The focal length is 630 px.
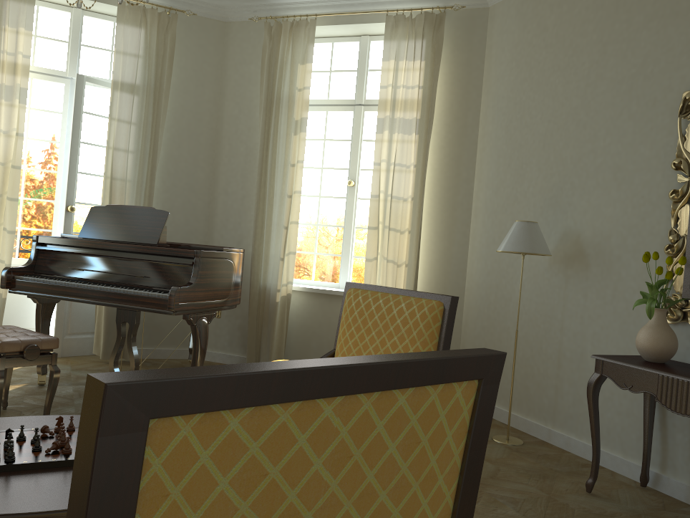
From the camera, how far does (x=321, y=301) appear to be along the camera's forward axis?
610 centimetres

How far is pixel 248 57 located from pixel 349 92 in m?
1.09

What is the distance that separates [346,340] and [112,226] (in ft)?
8.40

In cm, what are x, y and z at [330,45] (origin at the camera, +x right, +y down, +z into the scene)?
(-15, -218, 646)

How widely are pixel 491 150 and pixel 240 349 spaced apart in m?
3.10

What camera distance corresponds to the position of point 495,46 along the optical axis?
17.9 ft

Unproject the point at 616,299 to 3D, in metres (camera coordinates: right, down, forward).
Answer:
(1.75, 0.26, 4.10)

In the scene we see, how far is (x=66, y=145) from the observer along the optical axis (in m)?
6.28

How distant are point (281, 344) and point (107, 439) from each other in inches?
215

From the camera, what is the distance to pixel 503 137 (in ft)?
17.3

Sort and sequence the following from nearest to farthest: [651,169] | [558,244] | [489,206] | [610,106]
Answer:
[651,169], [610,106], [558,244], [489,206]

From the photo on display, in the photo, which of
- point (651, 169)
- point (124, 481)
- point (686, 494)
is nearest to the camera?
point (124, 481)

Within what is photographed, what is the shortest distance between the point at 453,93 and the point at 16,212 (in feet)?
13.3

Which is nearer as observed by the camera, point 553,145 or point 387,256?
point 553,145

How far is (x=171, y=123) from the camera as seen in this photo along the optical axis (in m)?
6.35

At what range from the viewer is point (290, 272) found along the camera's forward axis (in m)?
6.03

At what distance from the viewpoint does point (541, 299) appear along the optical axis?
4.73 metres

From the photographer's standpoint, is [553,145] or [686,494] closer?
[686,494]

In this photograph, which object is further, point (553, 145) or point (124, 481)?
point (553, 145)

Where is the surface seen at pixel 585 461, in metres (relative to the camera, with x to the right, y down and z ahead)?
(1.57, 1.32, 4.16)

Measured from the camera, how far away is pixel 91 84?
6100mm

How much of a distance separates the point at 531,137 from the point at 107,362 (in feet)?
14.1

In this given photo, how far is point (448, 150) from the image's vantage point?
569cm
